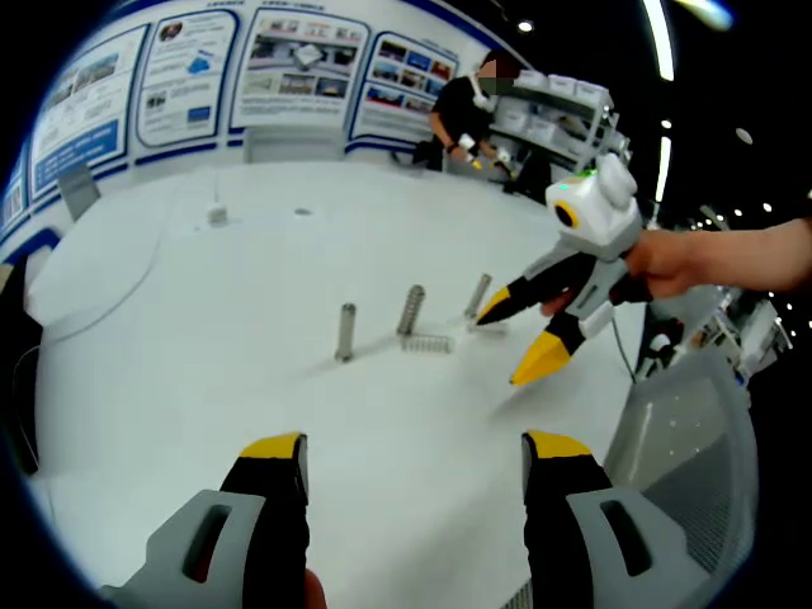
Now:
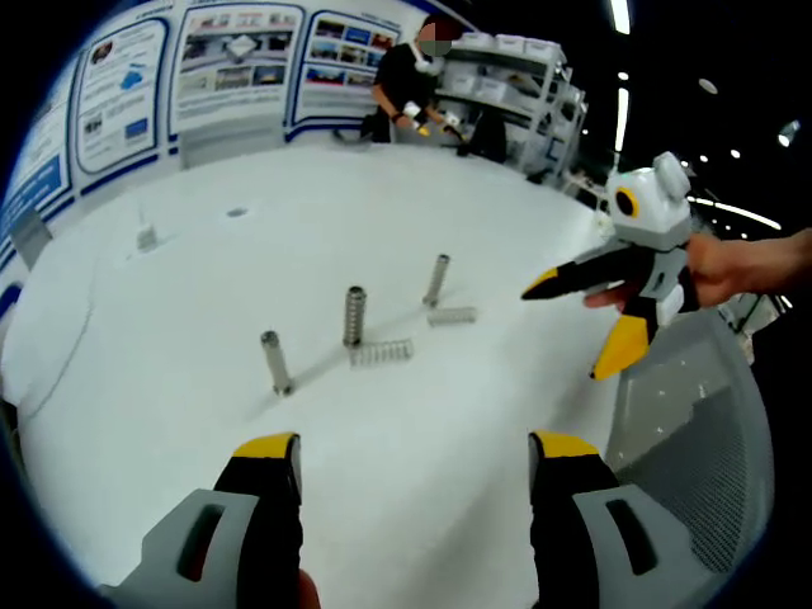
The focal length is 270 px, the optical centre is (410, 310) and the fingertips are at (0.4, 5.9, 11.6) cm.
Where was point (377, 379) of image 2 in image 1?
[422, 364]
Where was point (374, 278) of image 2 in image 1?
[426, 286]
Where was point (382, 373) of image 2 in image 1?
[426, 362]
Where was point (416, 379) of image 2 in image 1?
[454, 369]
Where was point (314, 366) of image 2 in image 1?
[369, 345]
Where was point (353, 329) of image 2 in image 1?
[408, 320]
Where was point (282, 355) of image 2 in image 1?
[353, 326]
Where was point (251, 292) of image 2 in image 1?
[316, 279]
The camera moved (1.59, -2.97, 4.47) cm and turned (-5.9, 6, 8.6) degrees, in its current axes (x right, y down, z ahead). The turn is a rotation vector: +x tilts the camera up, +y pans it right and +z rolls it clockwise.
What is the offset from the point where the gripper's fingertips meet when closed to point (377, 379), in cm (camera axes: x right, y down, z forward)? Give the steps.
Match in image 1: (422, 364)
Lens distortion: small
With the camera's turn undone = (422, 364) rotated by (5.9, -6, -8.6) degrees = (400, 335)
Shift in y = 335 - 379 = -44 px
Pixels from centre = 335 - 310 = 25 px
Depth = (focal length · move down - pixels from centre · move ahead) / shift = (270 · (-2.97) - 25 · 4.47) / (-44) = (-801.9 - 111.75) / (-44) = -913.65 / (-44) = 20.8 cm
Right of the camera ≈ -2.6 cm
Down from the camera ≈ 5.5 cm
From the fingertips = (right, down, depth) - fingertips = (-2.6, 5.5, 20.8) - (0.4, 5.9, 11.6) = (-3.0, -0.4, 9.2) cm
Between the fingers? no
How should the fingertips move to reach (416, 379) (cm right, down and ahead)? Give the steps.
Match in image 1: (454, 369)
Lens distortion: small
With the camera's turn undone = (454, 369) rotated by (5.9, -6, -8.6) degrees = (431, 335)
Shift in y = 335 - 379 = -44 px
Pixels from centre = 335 - 310 = 25 px
Depth = (focal length · move down - pixels from centre · move ahead) / shift = (270 · (-2.97) - 25 · 4.47) / (-44) = (-801.9 - 111.75) / (-44) = -913.65 / (-44) = 20.8 cm
Right of the camera ≈ 0.5 cm
Down from the camera ≈ 5.5 cm
From the fingertips = (right, down, depth) - fingertips = (0.5, 5.5, 20.8) - (0.4, 5.9, 11.6) = (0.1, -0.4, 9.2) cm
Between the fingers? no
